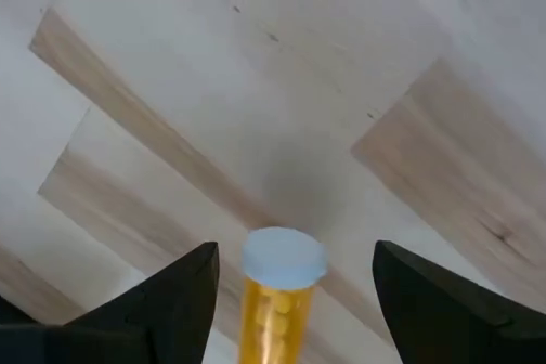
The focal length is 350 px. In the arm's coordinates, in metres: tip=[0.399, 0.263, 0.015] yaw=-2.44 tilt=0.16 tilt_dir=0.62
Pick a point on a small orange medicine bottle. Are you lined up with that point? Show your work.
Small orange medicine bottle: at (284, 261)
Spot straight below the gripper: (298, 256)
Offset right in the picture ≈ -0.004 m
Offset up in the picture ≈ 0.000 m
Picture right, in the arm's axes = (cos(yaw), sin(yaw)) = (cos(-2.44), sin(-2.44)) = (-0.764, -0.645)
Picture up, in the arm's axes = (-sin(yaw), cos(yaw)) = (0.645, -0.764)
Move = offset right * picture right + offset up * picture up = -0.004 * (-0.764, -0.645) + 0.000 * (0.645, -0.764) = (0.003, 0.003) m
Goal = tip + move = (0.399, 0.263) + (0.003, 0.003) = (0.402, 0.266) m
Distance to move = sqrt(0.003^2 + 0.003^2) = 0.004 m
Lined up (within 0.02 m)? 0.004 < 0.02, so yes
